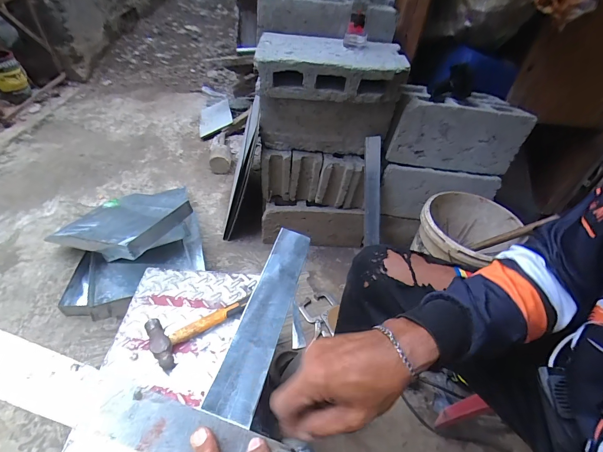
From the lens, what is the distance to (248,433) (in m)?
0.282

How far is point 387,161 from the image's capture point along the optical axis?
3.278 ft

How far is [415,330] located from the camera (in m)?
0.285

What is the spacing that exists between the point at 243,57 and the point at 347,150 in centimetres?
108.9

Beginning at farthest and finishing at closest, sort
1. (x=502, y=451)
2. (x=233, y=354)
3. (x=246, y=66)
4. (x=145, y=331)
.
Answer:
1. (x=246, y=66)
2. (x=502, y=451)
3. (x=145, y=331)
4. (x=233, y=354)

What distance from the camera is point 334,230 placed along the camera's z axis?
1.179 meters

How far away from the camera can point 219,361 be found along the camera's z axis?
0.573 m

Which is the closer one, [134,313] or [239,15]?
[134,313]

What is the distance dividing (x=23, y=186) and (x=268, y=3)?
1.240 meters

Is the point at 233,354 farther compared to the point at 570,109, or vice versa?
the point at 570,109

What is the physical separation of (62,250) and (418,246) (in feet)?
4.036

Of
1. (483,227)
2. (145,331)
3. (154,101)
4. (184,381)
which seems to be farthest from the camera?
(154,101)

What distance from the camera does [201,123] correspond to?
1850 millimetres

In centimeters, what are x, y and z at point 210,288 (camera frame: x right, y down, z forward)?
(-20.6, 14.1, 68.4)

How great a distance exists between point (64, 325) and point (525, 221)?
75.48 inches

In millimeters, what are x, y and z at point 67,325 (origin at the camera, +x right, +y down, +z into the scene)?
(-696, 295, 905)

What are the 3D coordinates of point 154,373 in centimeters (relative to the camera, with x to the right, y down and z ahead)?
(-26.2, 26.3, 54.1)

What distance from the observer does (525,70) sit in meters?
1.024

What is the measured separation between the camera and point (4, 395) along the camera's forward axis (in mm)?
245

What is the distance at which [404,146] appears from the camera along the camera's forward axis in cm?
96.1

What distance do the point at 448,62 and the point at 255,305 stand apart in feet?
3.426

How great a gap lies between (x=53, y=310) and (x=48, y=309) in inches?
0.69
